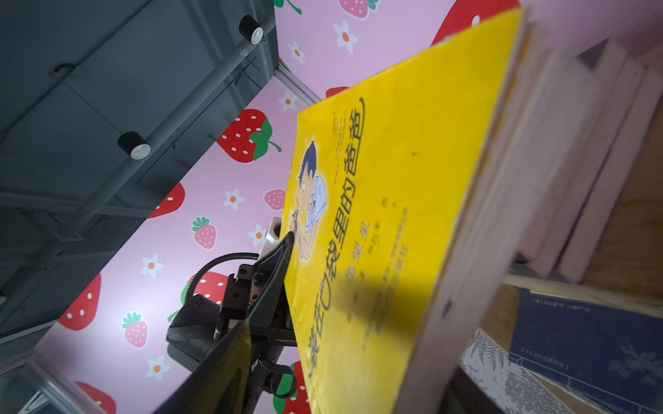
the yellow cover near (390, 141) vs the navy book closer to fingers:
the yellow cover
